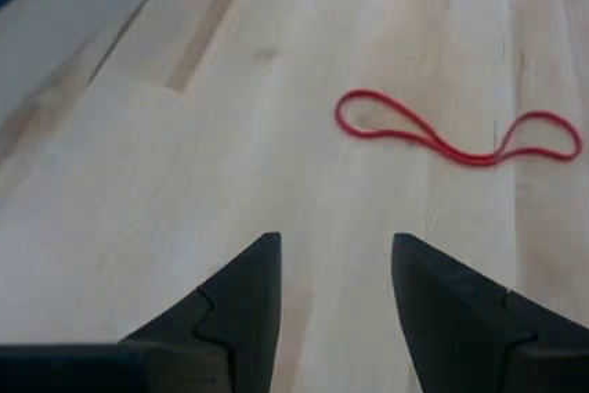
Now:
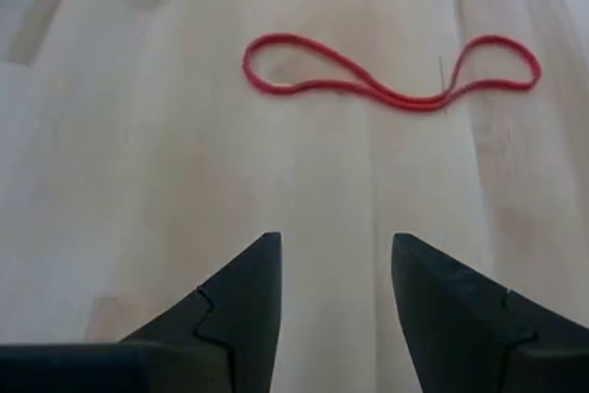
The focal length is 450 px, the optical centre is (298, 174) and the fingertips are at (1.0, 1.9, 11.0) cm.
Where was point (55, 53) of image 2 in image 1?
[200, 86]
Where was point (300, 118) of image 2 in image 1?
[375, 159]
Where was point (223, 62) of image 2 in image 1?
[318, 108]
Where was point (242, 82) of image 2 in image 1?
[333, 124]
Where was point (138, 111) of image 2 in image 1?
[252, 139]
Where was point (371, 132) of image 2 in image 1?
[430, 178]
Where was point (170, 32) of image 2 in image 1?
[283, 79]
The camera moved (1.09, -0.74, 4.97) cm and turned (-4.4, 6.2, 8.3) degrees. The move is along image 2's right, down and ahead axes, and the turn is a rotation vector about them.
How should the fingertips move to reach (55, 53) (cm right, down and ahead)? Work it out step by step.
In image 1: (200, 86)
Lens distortion: small
With the camera's turn undone = (200, 86) rotated by (4.4, -6.2, -8.3) degrees = (130, 66)
Disparity in x = 130 - 55 = 75 px
Pixels from centre = 130 - 298 = -168 px
Depth = (focal length * move right - pixels from centre * move ahead) / disparity = (450 * 1.09 - (-168) * 4.97) / 75 = (490.5 - (-834.96)) / 75 = 1325.46 / 75 = 17.7 cm
Right of the camera = (x - centre x) * depth / focal length = (55 - 298) * 17.7 / 450 = -9.6 cm
Down from the camera = (y - centre y) * depth / focal length = (53 - 174) * 17.7 / 450 = -4.8 cm
Offset = (right, down, depth) - fingertips = (-9.6, -4.8, 17.7) - (1.0, 1.9, 11.0) = (-10.6, -6.7, 6.7) cm
Would the fingertips close on that exact spot? no
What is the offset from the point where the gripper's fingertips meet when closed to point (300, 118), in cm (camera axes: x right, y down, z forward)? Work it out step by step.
In image 1: (375, 159)
Lens distortion: small
With the camera's turn undone = (375, 159) rotated by (4.4, -6.2, -8.3) degrees = (321, 117)
Disparity in x = 321 - 300 = 21 px
Pixels from centre = 321 - 298 = 23 px
Depth = (focal length * move right - pixels from centre * move ahead) / disparity = (450 * 1.09 - 23 * 4.97) / 21 = (490.5 - 114.31) / 21 = 376.19 / 21 = 17.9 cm
Right of the camera = (x - centre x) * depth / focal length = (300 - 298) * 17.9 / 450 = 0.1 cm
Down from the camera = (y - centre y) * depth / focal length = (118 - 174) * 17.9 / 450 = -2.2 cm
Offset = (right, down, depth) - fingertips = (0.1, -2.2, 17.9) - (1.0, 1.9, 11.0) = (-0.9, -4.1, 6.9) cm
Would the fingertips close on that exact spot? no
